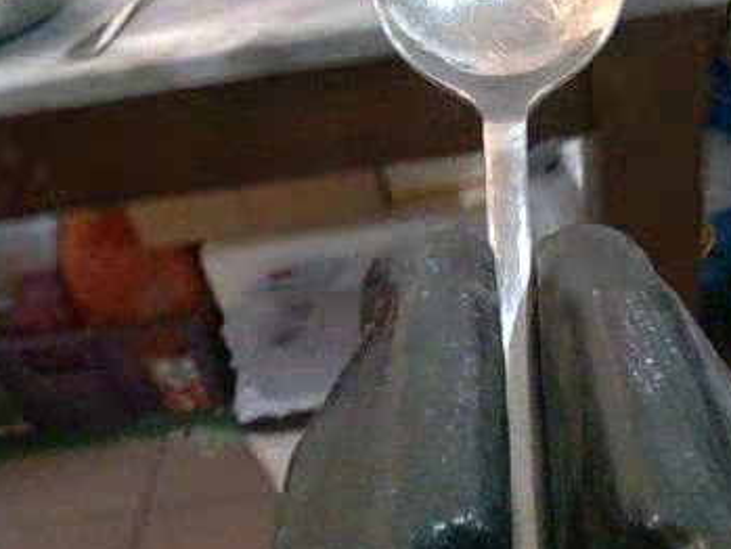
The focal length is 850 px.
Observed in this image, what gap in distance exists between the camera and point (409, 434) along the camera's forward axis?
0.207 feet

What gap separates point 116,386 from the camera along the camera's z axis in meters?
1.196

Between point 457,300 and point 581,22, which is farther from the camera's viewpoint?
point 581,22

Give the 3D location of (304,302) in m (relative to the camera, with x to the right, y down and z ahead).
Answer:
(-0.065, 0.030, 0.965)

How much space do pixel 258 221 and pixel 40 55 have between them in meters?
0.598

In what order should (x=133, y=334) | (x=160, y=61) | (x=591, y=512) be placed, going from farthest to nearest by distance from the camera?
(x=133, y=334) → (x=160, y=61) → (x=591, y=512)

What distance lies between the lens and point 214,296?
106.8 cm

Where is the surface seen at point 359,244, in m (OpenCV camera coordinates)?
(-0.006, -0.036, 0.999)

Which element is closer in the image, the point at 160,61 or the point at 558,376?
the point at 558,376

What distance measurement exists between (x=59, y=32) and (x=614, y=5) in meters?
0.405

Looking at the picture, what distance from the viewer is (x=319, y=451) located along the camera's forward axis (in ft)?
0.224

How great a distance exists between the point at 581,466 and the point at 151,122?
427mm

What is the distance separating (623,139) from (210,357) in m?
0.811

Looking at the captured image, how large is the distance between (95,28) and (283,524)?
439 millimetres

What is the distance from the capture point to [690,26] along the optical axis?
417mm

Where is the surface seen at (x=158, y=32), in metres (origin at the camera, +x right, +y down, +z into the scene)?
(-0.103, -0.121, 0.433)

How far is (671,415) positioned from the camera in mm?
63

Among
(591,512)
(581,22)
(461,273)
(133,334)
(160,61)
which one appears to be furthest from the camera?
(133,334)

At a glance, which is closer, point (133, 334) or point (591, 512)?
point (591, 512)

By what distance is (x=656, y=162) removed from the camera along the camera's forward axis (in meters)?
0.464

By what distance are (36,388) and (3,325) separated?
0.095 metres

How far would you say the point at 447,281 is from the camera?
82 millimetres

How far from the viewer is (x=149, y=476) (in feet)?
3.866
